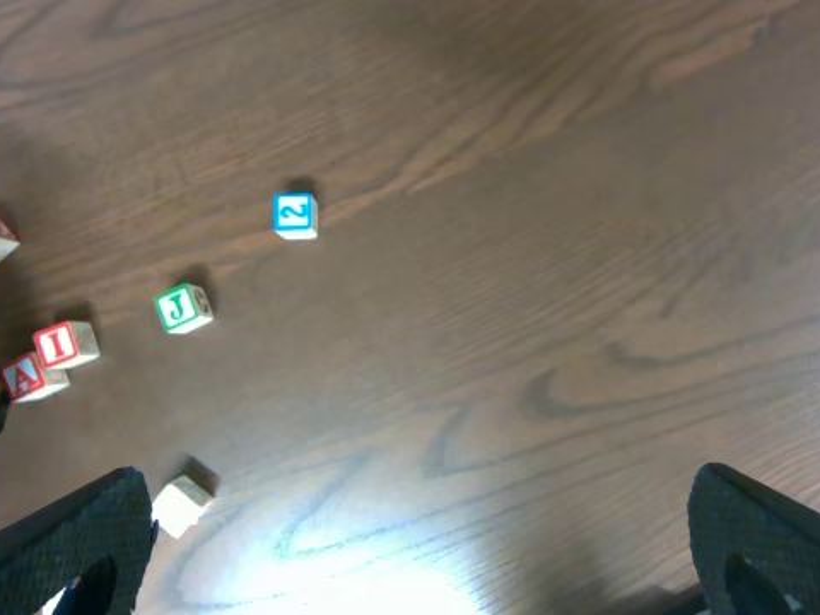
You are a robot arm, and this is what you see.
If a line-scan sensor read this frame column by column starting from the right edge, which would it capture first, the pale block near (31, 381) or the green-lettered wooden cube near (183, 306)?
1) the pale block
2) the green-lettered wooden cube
2
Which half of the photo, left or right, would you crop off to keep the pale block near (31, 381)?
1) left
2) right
2
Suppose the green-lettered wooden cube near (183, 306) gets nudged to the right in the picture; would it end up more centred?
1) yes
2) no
1
